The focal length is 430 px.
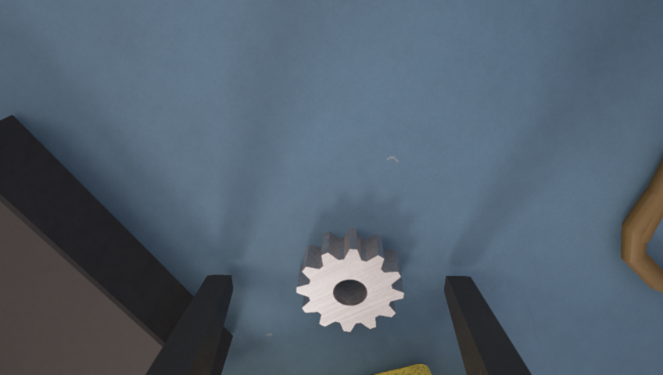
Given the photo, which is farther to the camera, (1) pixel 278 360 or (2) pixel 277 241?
(1) pixel 278 360

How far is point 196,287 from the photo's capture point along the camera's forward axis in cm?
14.1

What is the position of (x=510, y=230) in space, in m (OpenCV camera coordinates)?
(0.053, 0.013, 0.126)

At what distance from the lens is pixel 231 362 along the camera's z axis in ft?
0.517

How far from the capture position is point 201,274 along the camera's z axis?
0.454ft

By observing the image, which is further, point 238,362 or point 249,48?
point 238,362

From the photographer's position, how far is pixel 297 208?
4.94 inches

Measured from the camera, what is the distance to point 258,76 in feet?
0.353

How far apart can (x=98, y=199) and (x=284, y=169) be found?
57mm

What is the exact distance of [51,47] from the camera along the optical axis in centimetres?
10.6

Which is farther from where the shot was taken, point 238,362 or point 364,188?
point 238,362

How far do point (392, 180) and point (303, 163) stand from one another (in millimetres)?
25

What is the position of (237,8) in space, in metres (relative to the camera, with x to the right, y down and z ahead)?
(-0.022, -0.042, 0.100)

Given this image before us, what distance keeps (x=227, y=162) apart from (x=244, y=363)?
0.082 m

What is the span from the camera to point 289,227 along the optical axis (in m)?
0.129

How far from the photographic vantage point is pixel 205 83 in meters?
0.109

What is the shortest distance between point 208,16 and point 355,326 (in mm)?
106

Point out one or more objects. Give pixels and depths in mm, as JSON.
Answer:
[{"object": "gear", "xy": [353, 294], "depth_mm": 132}]
